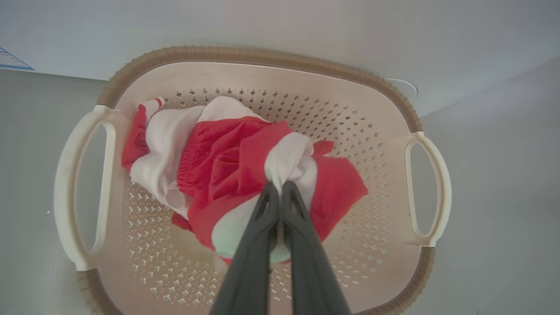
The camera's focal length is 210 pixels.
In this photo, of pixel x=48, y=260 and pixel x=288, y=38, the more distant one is pixel x=48, y=260.
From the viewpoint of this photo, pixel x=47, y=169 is 255 mm away.
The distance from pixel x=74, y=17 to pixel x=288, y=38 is 190 mm.
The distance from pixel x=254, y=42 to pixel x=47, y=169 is 303 mm.
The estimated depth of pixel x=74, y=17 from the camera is 172 mm.
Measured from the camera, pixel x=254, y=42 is 208 mm away.
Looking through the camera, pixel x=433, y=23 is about 183 mm away.
